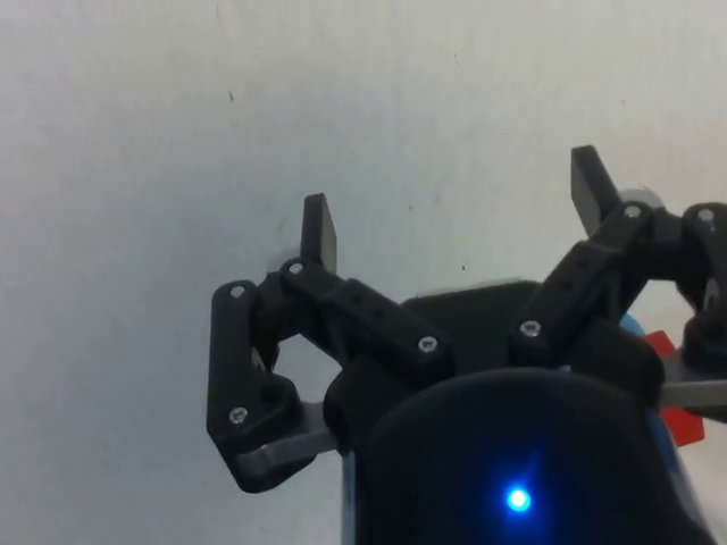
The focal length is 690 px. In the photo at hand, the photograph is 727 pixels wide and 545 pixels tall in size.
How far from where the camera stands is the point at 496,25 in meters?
0.37

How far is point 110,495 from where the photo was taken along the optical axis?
55.3 centimetres

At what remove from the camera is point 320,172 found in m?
0.41

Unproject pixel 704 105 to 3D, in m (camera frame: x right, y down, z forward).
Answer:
(0.196, -0.104, 0.404)

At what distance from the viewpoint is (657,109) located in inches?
15.89

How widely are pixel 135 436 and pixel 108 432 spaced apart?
0.02 meters

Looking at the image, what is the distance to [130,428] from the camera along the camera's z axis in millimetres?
516

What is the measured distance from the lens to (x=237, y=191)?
0.42m

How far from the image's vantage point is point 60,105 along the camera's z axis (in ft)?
1.26

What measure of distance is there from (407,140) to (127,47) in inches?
6.31

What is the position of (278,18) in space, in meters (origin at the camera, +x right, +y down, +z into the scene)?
(-0.046, -0.140, 0.366)

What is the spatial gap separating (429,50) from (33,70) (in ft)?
0.70

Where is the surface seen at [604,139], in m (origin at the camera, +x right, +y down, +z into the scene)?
(0.141, -0.086, 0.411)

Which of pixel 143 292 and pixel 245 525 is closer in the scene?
pixel 143 292

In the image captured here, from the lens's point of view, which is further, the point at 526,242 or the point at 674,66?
the point at 526,242

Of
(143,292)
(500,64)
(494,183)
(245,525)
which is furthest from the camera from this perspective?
(245,525)

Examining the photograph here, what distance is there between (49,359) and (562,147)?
0.37 m

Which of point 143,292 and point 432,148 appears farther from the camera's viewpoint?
point 143,292

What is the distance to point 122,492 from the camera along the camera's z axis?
55.2cm

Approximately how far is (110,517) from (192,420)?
12.9cm

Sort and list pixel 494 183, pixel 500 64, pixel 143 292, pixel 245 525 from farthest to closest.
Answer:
pixel 245 525
pixel 143 292
pixel 494 183
pixel 500 64

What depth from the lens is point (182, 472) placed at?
1.784 ft

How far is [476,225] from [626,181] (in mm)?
94
